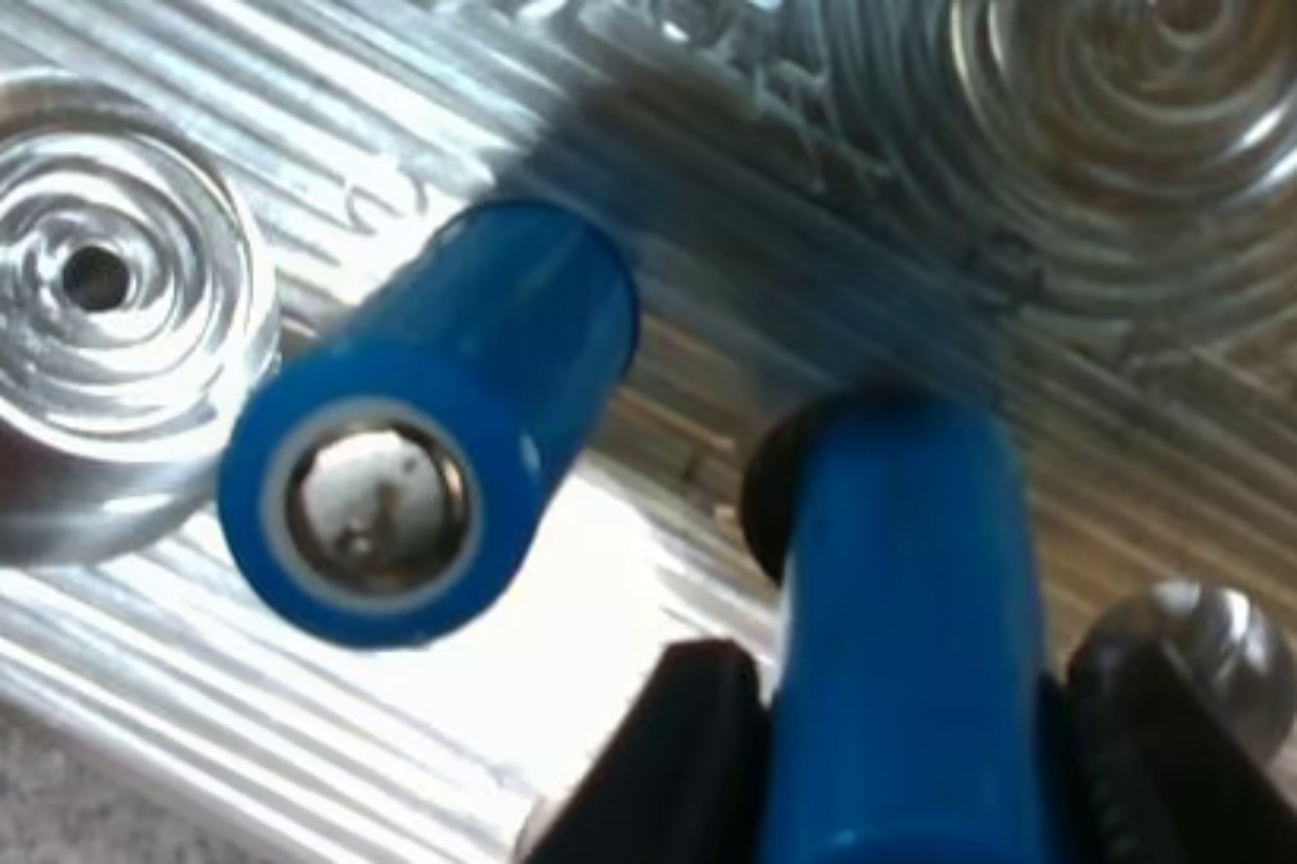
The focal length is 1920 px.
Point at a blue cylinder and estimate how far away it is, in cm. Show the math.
Pixel: (491, 352)
Endpoints: (310, 352), (557, 486)
Size in pixels = sqrt((557 - 310)^2 + (486 - 352)^2) = 281 px
True size: about 1.6 cm
Depth = focal length * true size / size in pixels = 1920 * 1.6 / 281 = 10.9 cm
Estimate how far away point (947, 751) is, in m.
0.092
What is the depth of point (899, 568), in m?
0.113
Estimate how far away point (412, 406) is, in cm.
10.6
